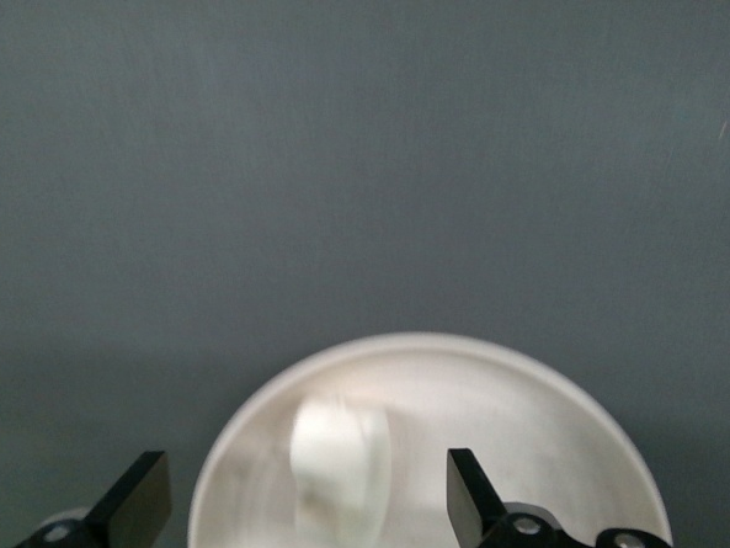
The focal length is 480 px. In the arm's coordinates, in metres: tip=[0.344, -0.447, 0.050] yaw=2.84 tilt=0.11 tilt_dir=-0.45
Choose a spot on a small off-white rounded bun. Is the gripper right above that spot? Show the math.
Small off-white rounded bun: pixel (339, 464)
Spot straight below the gripper: (327, 436)
Offset right in the picture ≈ 0.005 m
Offset up in the picture ≈ -0.013 m
Picture right, in the arm's axes = (cos(yaw), sin(yaw)) = (cos(2.84), sin(2.84)) = (-0.955, 0.297)
Picture up, in the arm's axes = (-sin(yaw), cos(yaw)) = (-0.297, -0.955)
Move = offset right * picture right + offset up * picture up = 0.005 * (-0.955, 0.297) + (-0.013) * (-0.297, -0.955) = (-0.001, 0.014) m
Goal = tip + move = (0.344, -0.447) + (-0.001, 0.014) = (0.343, -0.433) m
Distance to move = sqrt((-0.001)^2 + 0.014^2) = 0.014 m
Lined up (within 0.02 m)? 0.014 < 0.02, so yes
